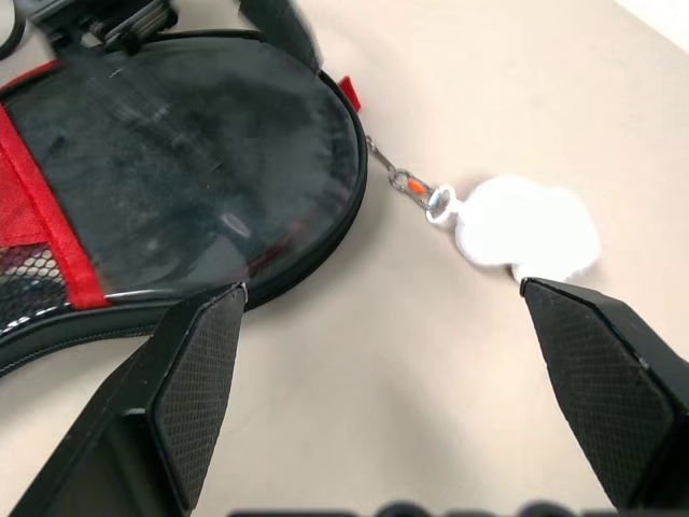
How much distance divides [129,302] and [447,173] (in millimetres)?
186

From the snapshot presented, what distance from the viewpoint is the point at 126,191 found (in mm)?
194

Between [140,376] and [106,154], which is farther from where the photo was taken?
[106,154]

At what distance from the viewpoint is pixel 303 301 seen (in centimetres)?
20.6

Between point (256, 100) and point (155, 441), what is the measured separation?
20.1cm

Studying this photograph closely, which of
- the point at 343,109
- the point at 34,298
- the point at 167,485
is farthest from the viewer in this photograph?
the point at 343,109

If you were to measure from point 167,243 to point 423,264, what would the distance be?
12.7cm

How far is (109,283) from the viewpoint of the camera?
174mm

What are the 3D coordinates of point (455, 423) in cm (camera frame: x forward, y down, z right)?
(18.5, 7.3, 5.1)

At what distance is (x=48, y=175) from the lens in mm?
193

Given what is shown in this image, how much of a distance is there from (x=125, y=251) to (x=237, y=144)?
75 mm

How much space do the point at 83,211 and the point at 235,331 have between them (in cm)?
13.2

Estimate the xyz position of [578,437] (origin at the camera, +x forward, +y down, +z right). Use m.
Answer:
(0.079, 0.034, 0.045)

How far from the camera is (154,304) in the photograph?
179mm

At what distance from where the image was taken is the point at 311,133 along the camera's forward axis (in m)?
0.224

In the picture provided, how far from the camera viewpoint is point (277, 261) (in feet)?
0.631

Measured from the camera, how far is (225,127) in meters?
0.216

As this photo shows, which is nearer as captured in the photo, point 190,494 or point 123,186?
point 190,494

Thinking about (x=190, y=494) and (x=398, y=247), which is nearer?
(x=190, y=494)

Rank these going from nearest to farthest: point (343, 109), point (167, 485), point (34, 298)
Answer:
point (167, 485), point (34, 298), point (343, 109)

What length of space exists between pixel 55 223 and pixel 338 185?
129mm

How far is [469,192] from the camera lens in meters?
0.253

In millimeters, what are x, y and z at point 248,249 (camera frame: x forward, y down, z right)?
(192, -4, -41)
